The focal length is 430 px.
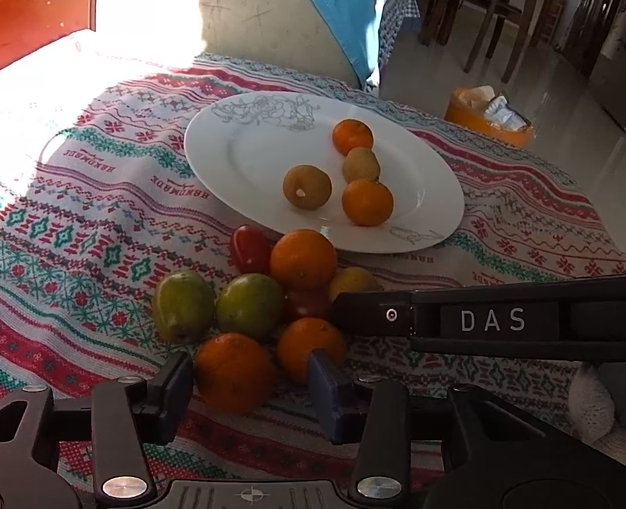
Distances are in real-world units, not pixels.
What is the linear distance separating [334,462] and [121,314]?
0.375 ft

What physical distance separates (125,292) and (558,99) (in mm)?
3171

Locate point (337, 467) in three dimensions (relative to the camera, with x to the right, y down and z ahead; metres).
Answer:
(0.012, 0.085, 0.159)

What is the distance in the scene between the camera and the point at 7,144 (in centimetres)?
23.8

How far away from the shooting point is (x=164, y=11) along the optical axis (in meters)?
0.408

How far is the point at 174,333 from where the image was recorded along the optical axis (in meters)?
0.171

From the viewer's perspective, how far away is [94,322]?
177 mm

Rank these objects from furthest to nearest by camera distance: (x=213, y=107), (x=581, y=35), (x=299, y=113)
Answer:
(x=581, y=35)
(x=299, y=113)
(x=213, y=107)

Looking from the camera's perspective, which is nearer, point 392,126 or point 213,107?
point 213,107

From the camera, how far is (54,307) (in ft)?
0.559

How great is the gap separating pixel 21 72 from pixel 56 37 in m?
0.085

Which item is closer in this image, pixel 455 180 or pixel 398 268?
pixel 398 268

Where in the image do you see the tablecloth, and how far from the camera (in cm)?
(48, 226), 20.5 cm

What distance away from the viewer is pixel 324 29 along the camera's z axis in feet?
1.298

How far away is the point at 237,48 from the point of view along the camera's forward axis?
42.3 cm

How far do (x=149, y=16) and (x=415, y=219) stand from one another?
37.3 cm

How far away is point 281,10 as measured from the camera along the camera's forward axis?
390mm

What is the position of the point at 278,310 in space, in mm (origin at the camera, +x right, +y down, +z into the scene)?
(-15, 24, 188)
